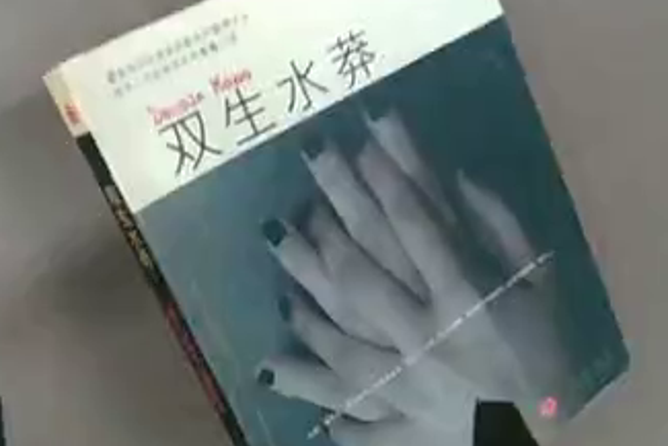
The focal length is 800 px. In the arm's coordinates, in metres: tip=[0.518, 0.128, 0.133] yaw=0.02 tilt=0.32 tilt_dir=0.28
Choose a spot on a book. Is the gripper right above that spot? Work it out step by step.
Book: pixel (319, 157)
Spot straight below the gripper: (169, 305)
Error right in the picture ~ 0.054 m
Error up in the picture ~ 0.044 m
Picture right, in the arm's axes = (cos(yaw), sin(yaw)) = (cos(0.02), sin(0.02)) = (1.000, 0.020)
Picture up, in the arm's axes = (-sin(yaw), cos(yaw)) = (-0.020, 1.000)
Move = error right * picture right + error up * picture up = 0.054 * (1.000, 0.020) + 0.044 * (-0.020, 1.000) = (0.053, 0.045) m
New position = tip + move = (0.518, 0.128) + (0.053, 0.045) = (0.571, 0.173) m
Distance to move = sqrt(0.053**2 + 0.045**2) = 0.070 m
Lined up (within 0.02 m)? 0.070 >= 0.02, so no
